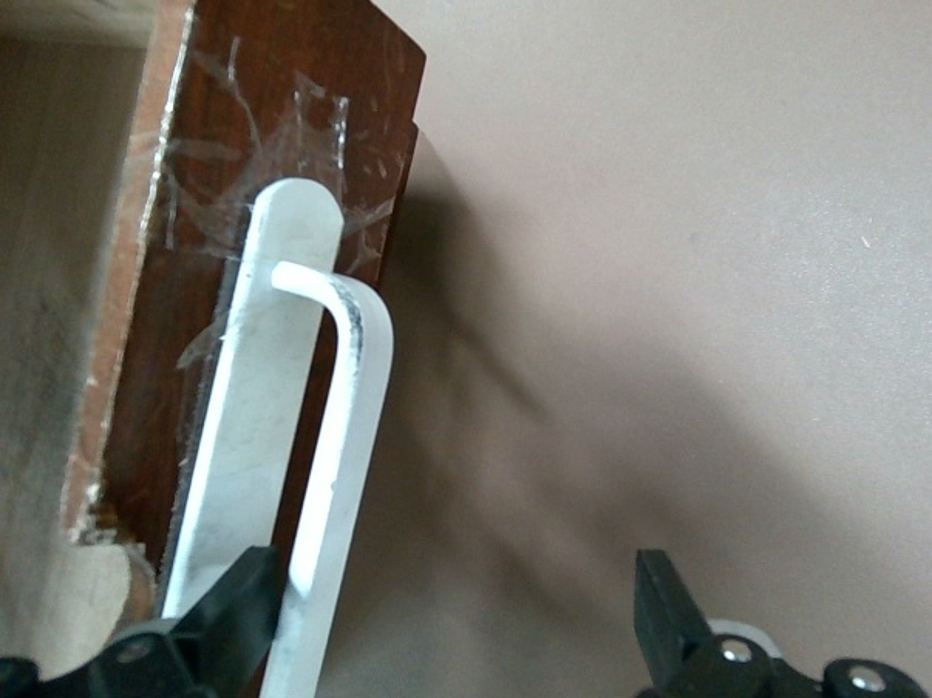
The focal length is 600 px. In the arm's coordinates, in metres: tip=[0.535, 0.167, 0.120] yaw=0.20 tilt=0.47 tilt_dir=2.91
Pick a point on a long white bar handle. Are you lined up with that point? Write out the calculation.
Long white bar handle: at (297, 223)
Spot straight below the gripper: (590, 450)
Gap right in the picture ~ -0.039 m
Gap up in the picture ~ 0.084 m
Picture right, in the arm's axes = (cos(yaw), sin(yaw)) = (cos(0.20), sin(0.20)) = (0.980, 0.199)
Picture up, in the arm's axes = (-sin(yaw), cos(yaw)) = (-0.199, 0.980)
Move = gap right * picture right + gap up * picture up = -0.039 * (0.980, 0.199) + 0.084 * (-0.199, 0.980) = (-0.055, 0.075) m
Target = tip + move = (0.535, 0.167) + (-0.055, 0.075) = (0.480, 0.242) m
Distance to move = sqrt((-0.055)**2 + 0.075**2) = 0.093 m
Lined up (within 0.02 m)? 0.093 >= 0.02, so no
